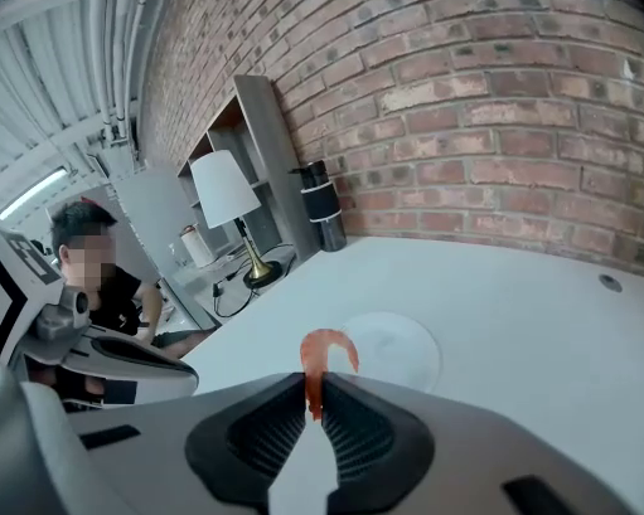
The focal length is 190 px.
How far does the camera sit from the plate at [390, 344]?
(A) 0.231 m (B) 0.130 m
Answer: (A) 0.231 m
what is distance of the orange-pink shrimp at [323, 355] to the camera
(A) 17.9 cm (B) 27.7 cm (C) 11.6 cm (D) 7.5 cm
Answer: (C) 11.6 cm
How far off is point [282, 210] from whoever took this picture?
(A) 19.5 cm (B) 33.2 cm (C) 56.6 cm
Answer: (C) 56.6 cm
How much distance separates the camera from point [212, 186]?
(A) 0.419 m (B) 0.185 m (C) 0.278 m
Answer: (A) 0.419 m
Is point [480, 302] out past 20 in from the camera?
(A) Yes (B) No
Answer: (B) No
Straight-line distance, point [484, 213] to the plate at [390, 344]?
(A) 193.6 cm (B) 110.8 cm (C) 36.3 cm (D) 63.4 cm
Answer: (C) 36.3 cm
